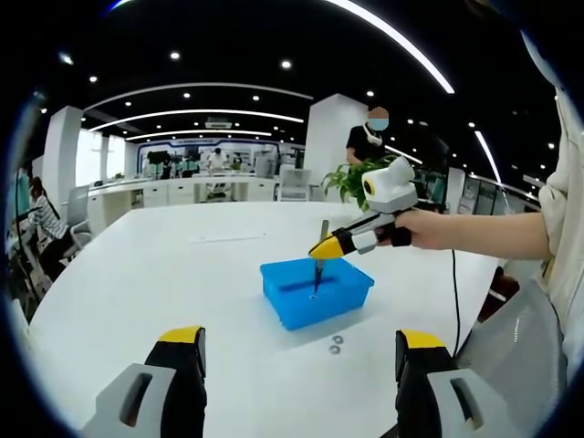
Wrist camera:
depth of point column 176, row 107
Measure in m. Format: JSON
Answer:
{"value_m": 2.985}
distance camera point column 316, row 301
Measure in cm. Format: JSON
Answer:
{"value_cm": 25.4}
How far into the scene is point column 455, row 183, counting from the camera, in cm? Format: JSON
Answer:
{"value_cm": 414.7}
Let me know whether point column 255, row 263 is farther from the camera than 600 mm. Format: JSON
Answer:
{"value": false}
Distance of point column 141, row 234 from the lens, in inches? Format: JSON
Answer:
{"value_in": 19.5}
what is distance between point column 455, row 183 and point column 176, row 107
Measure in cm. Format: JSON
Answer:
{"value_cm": 765.4}
